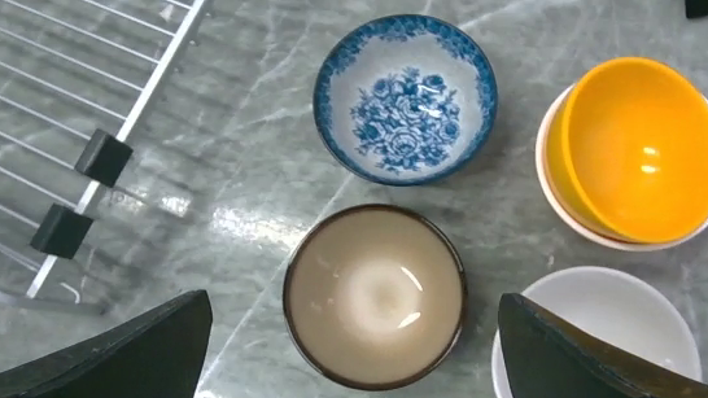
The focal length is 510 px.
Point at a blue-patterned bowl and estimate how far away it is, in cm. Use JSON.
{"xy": [406, 87], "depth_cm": 37.6}
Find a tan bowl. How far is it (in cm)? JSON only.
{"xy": [375, 281], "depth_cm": 36.4}
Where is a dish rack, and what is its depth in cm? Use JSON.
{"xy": [57, 69], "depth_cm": 42.3}
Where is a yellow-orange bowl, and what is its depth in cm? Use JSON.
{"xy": [634, 158], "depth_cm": 32.8}
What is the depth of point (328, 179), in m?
0.38
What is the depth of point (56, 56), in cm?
42.6
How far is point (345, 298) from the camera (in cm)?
36.3
